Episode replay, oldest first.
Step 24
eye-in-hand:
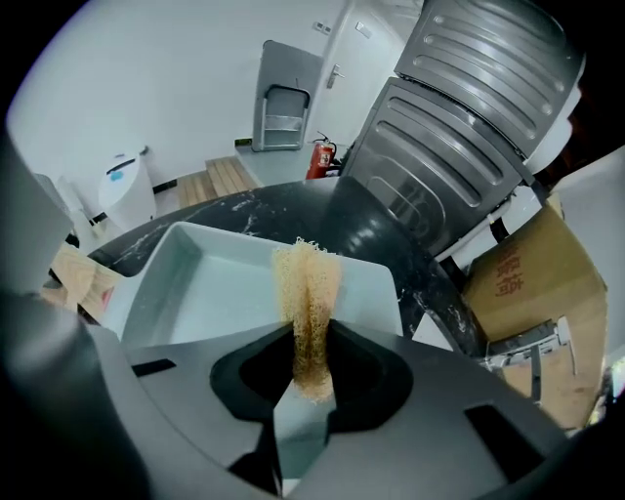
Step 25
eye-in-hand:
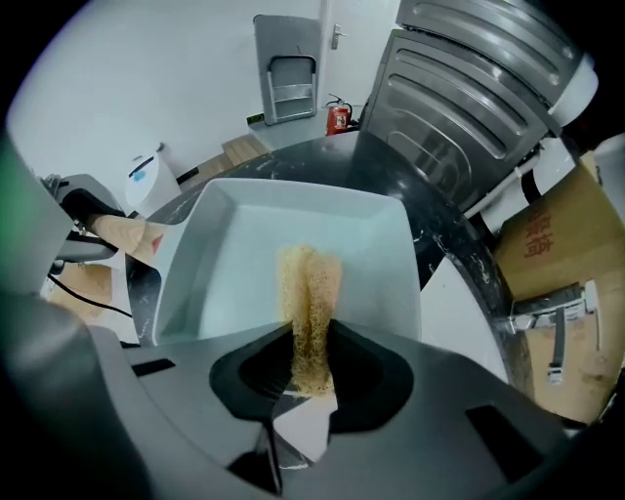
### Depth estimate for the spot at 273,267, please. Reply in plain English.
Along the camera's viewing axis, the spot at 273,267 is 13.4 cm out.

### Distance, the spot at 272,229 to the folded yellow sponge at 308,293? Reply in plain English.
Measured in 3D, the distance from the spot at 272,229 to the folded yellow sponge at 308,293 is 8.3 cm.

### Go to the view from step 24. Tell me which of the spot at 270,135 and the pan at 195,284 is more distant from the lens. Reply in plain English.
Between the spot at 270,135 and the pan at 195,284, the greater distance from the camera belongs to the spot at 270,135.

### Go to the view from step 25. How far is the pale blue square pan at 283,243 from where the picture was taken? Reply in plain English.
The pale blue square pan at 283,243 sits 14.3 cm from the camera.

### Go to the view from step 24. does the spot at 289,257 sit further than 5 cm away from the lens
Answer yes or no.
yes

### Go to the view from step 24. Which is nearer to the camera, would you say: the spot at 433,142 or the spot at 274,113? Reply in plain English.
Of the spot at 274,113 and the spot at 433,142, the one nearer the lens is the spot at 433,142.

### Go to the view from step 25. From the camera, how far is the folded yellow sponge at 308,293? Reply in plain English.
The estimated depth of the folded yellow sponge at 308,293 from the camera is 9.4 cm.

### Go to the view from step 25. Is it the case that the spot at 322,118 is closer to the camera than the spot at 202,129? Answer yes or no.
no

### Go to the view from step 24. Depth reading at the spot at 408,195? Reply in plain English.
From the lens, the spot at 408,195 is about 44.2 cm away.

